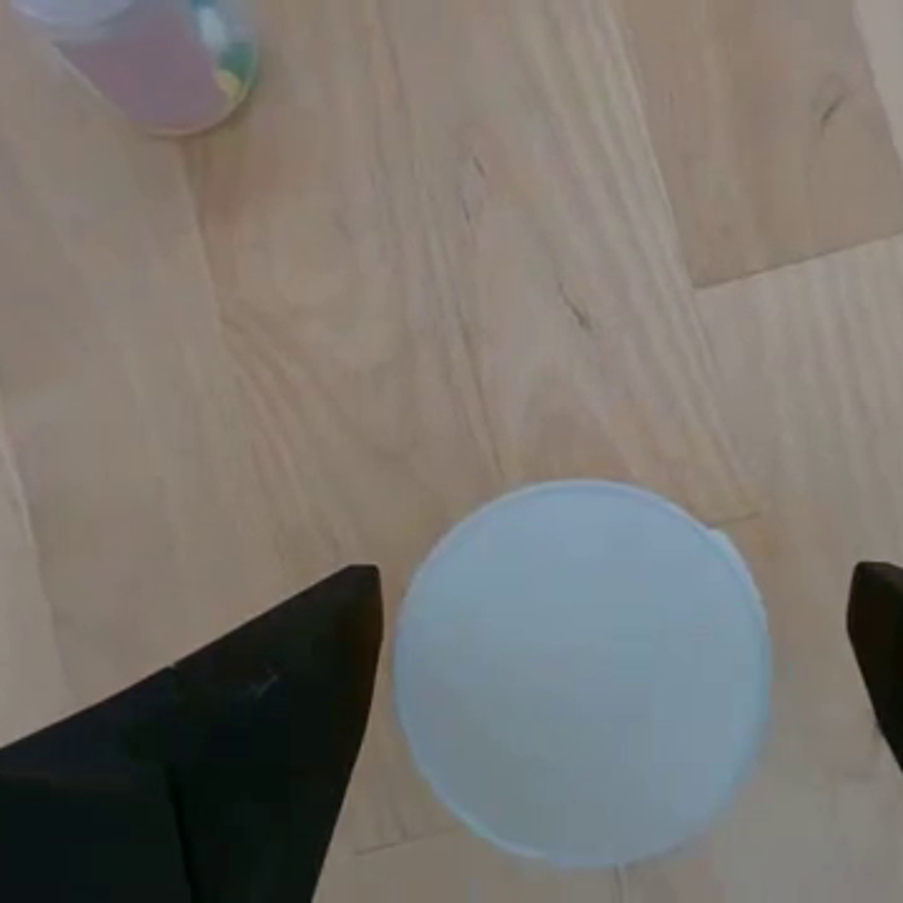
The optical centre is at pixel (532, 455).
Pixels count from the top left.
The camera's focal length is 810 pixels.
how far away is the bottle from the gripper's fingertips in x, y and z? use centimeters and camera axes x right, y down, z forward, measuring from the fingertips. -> [-7.4, -8.7, 2.8]
